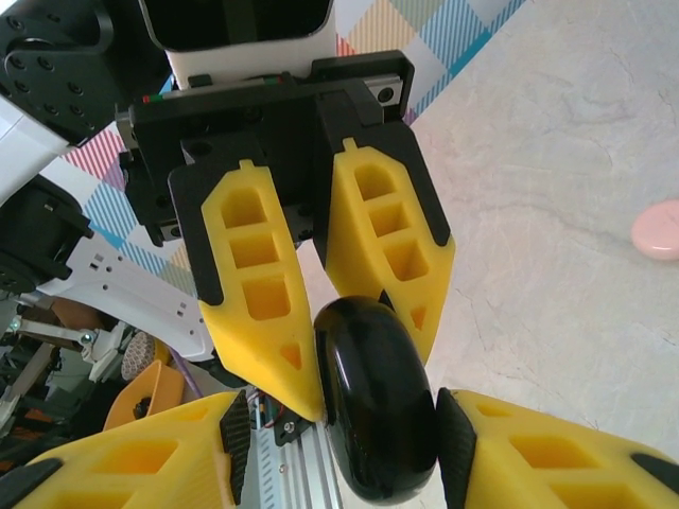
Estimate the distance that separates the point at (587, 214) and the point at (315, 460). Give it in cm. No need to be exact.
Approx. 40 cm
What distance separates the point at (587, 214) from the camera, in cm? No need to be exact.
Approx. 39 cm
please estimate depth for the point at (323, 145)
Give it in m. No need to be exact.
Approx. 0.12 m
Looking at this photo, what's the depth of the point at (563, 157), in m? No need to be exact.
Approx. 0.44 m
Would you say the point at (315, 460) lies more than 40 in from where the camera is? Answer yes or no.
No
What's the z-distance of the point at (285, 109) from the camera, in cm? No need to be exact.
Approx. 12 cm
